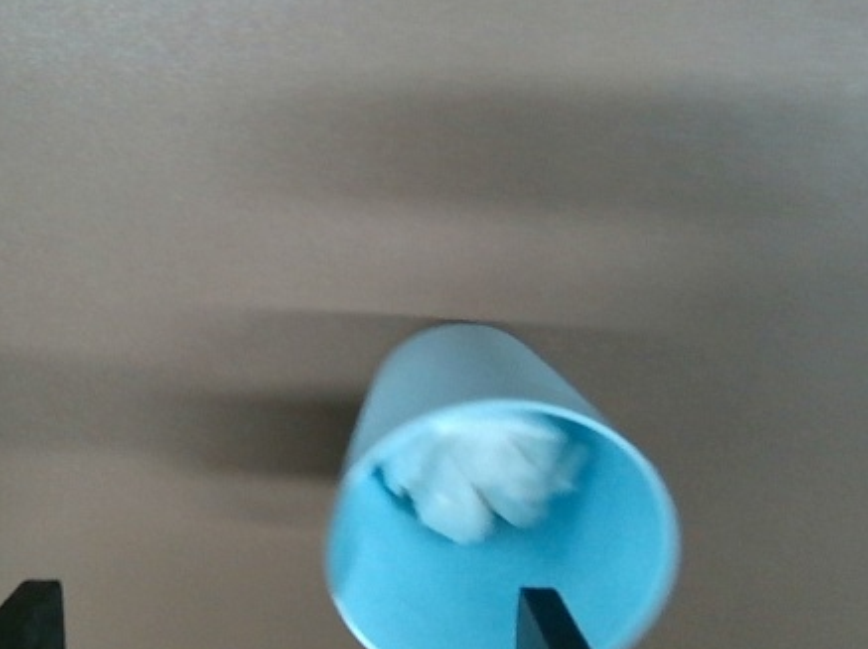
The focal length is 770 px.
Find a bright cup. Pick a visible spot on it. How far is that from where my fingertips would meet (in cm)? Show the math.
Where the fingertips would meet: pixel (291, 628), depth ≈ 16.4 cm
Bright cup: pixel (428, 602), depth ≈ 20.3 cm
Forward = object depth - fingertip depth = 20.3 - 16.4 = 3.9 cm
Right of the fingertips ≈ 3.4 cm
Down from the fingertips ≈ 0.8 cm
Total distance = √(forward² + right² + down²) = √(3.9² + 3.4² + 0.8²) = 5.2 cm
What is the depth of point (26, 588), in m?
0.143
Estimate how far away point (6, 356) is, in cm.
24.6
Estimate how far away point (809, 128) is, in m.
0.213
